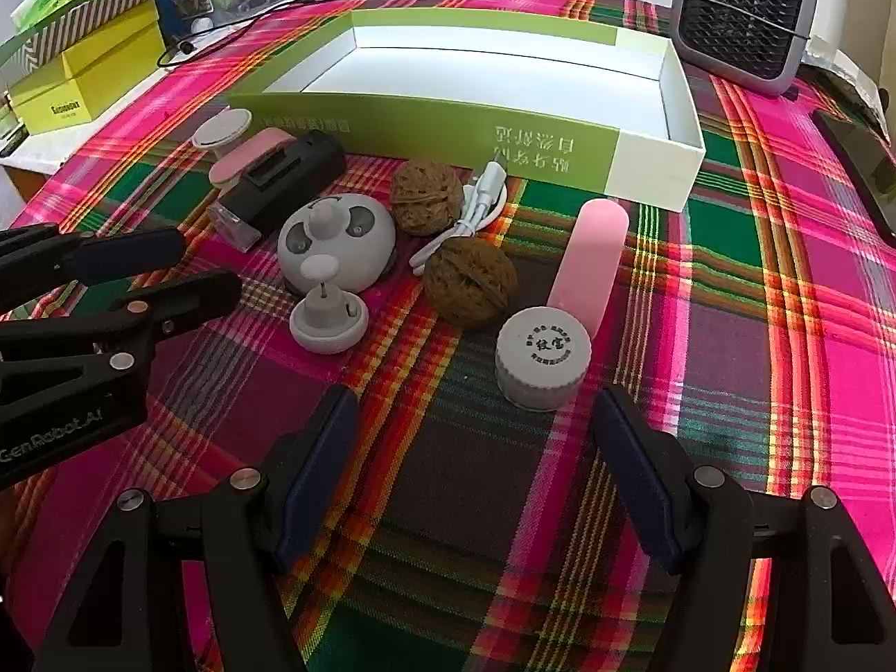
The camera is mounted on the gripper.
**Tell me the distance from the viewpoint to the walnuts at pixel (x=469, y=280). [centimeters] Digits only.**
12.9

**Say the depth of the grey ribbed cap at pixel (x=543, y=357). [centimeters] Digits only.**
11.5

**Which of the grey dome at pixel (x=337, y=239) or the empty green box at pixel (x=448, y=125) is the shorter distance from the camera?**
grey dome

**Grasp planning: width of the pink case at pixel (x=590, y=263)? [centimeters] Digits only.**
1.8

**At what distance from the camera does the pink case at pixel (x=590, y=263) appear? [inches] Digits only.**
5.1

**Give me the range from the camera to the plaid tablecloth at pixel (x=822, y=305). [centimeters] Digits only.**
14.2

